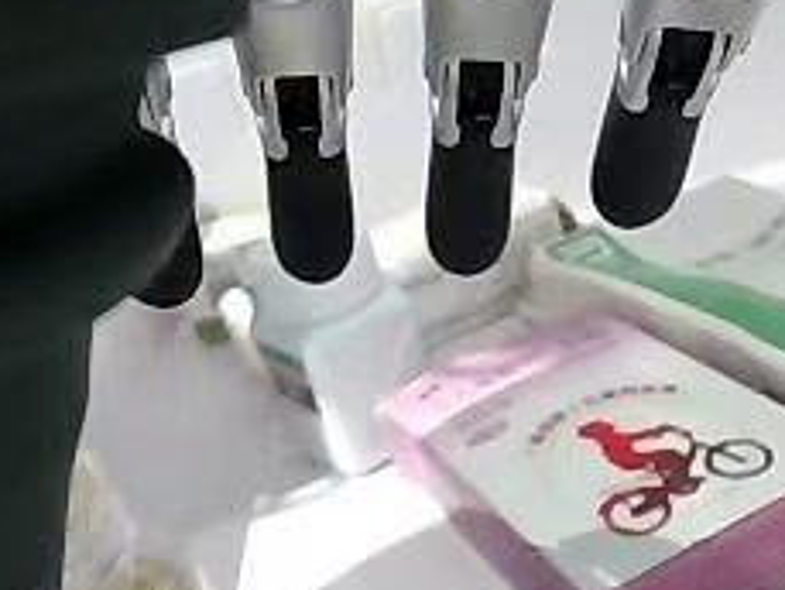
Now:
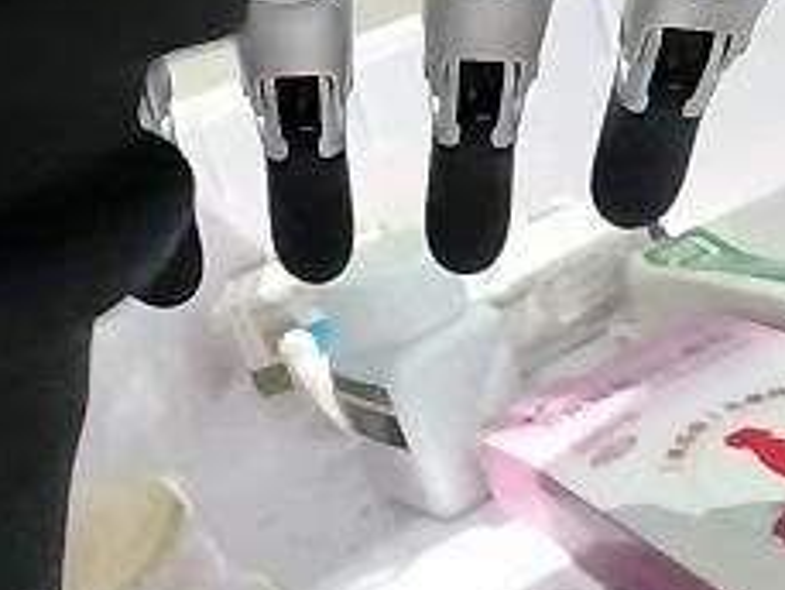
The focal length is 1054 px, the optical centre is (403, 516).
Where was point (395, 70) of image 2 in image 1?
hidden
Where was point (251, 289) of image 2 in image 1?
hidden
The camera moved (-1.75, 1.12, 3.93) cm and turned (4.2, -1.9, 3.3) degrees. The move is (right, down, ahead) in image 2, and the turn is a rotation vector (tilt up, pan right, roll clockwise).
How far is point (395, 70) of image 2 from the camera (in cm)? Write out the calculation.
Same point in image 1: hidden, so can't triangulate
Estimated depth ≈ 39.9 cm
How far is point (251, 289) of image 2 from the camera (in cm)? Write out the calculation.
Same point in image 1: hidden, so can't triangulate
Estimated depth ≈ 42.1 cm
